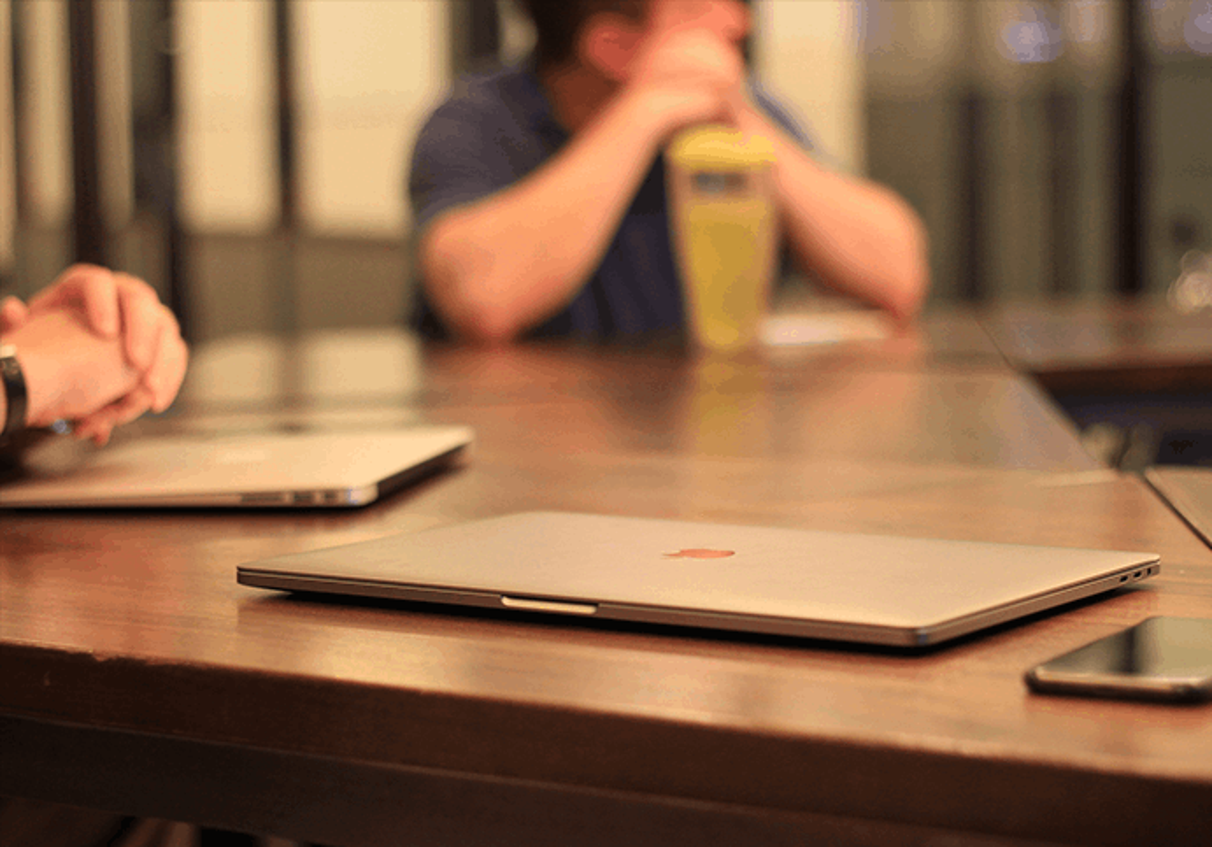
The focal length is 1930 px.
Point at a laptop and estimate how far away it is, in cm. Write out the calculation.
Position in the image: (714, 576)
Edge pixels: (237, 569), (1149, 576)
Span in the image = sqrt((1149 - 237)^2 + (576 - 569)^2) = 912 px
Actual span: about 38.3 cm
Depth = focal length * actual span / span in the image = 1930 * 38.3 / 912 = 81.1 cm
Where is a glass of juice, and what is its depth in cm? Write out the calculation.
Position in the image: (723, 232)
Edge pixels: (718, 127), (730, 349)
Span in the image = sqrt((730 - 718)^2 + (349 - 127)^2) = 222 px
Actual span: about 17.7 cm
Depth = focal length * actual span / span in the image = 1930 * 17.7 / 222 = 153.9 cm
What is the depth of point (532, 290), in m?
1.656
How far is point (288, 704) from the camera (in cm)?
77.1
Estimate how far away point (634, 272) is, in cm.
186.1
